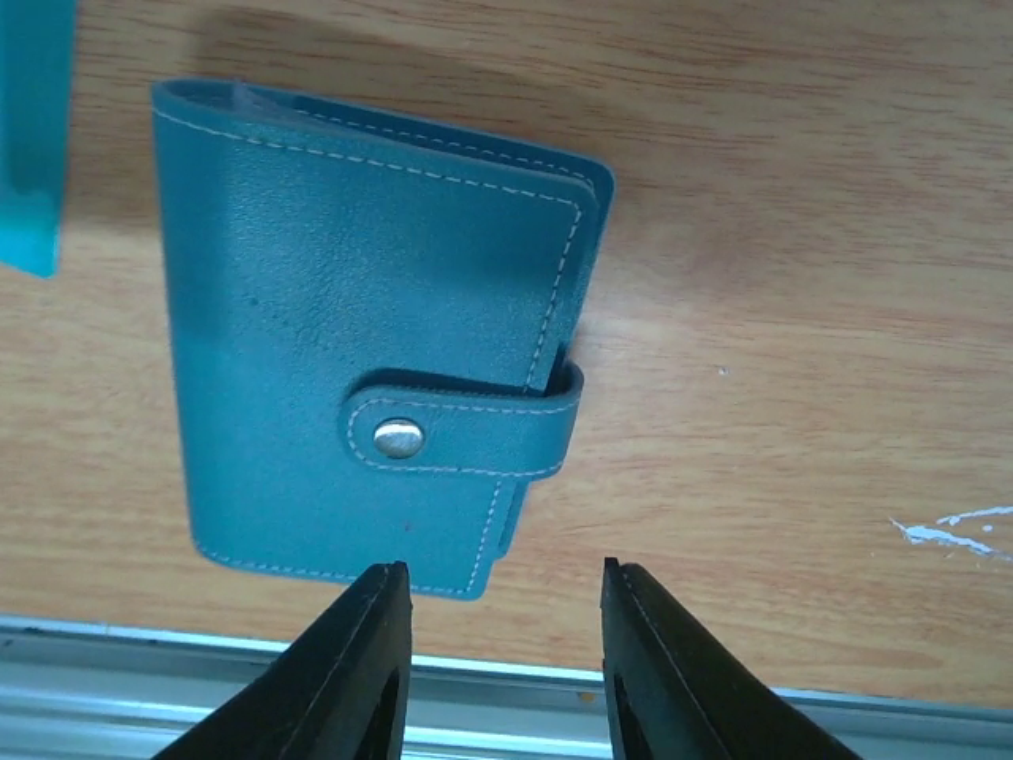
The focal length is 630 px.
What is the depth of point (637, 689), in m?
0.077
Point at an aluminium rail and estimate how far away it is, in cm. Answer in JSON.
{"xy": [159, 665], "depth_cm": 21.9}
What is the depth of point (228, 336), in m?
0.113
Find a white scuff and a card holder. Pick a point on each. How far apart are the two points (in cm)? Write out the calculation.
White scuff: at (923, 534), depth ≈ 16.1 cm
Card holder: at (364, 333), depth ≈ 11.2 cm
Difference across the image ≈ 14.4 cm
Depth difference = 16.1 − 11.2 = 4.9 cm
Total distance = √(difference across the image² + depth difference²) = √(14.4² + 4.9²) = 15.2 cm
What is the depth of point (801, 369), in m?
0.136
